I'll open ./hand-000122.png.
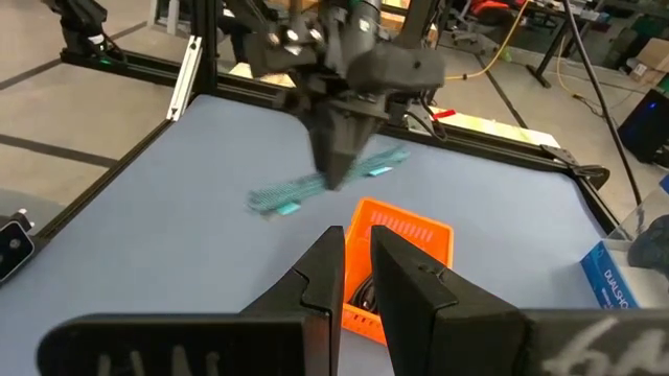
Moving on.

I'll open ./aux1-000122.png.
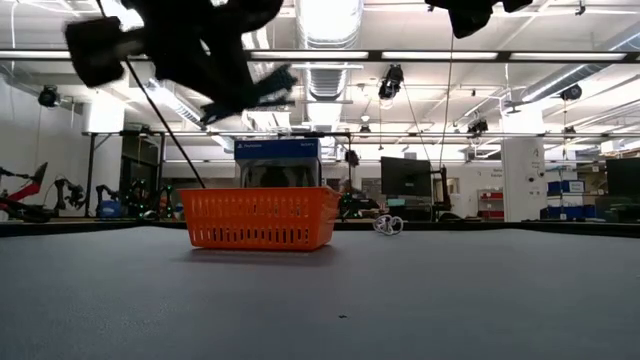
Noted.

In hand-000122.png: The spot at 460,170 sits 585 millimeters from the camera.
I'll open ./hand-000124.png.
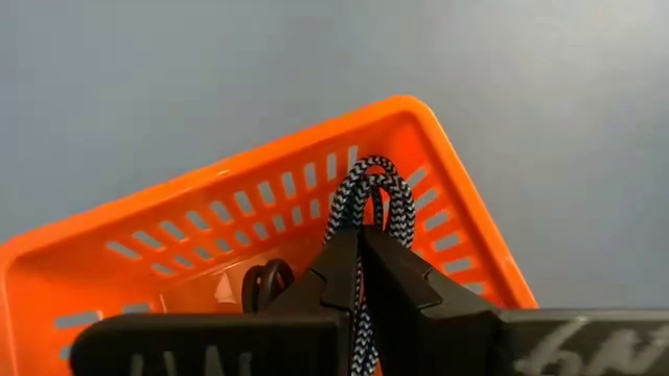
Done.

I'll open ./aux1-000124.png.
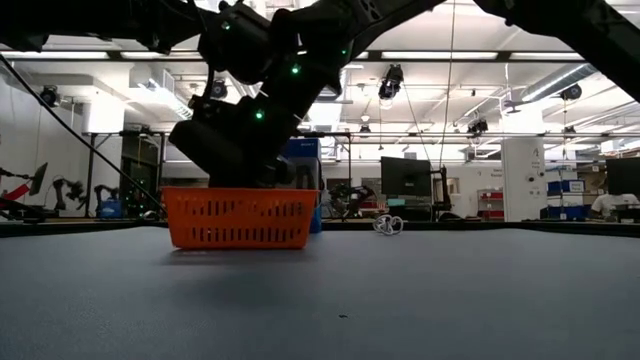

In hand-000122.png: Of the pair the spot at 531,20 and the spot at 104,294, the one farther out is the spot at 531,20.
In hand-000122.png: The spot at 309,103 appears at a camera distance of 291 millimeters.
